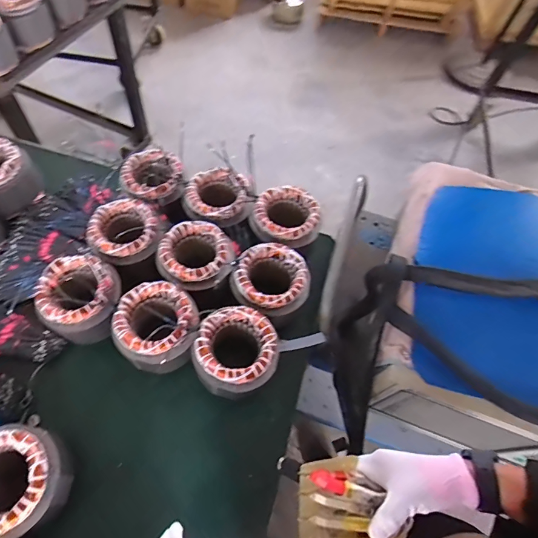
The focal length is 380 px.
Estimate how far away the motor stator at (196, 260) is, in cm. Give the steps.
Edges: (155, 256), (237, 256)
Actual size ≈ 15.9 cm
Apparent size = 237 − 155 = 82 px
Distance = focal length × actual size ÷ apparent size = 380 × 15.9 ÷ 82 = 73.7 cm
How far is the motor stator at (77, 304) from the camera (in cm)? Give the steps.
Edges: (78, 254), (79, 344)
Actual size ≈ 16.8 cm
Apparent size = √((79 − 78)² + (344 − 254)²) = 90 px
Distance = focal length × actual size ÷ apparent size = 380 × 16.8 ÷ 90 = 70.9 cm
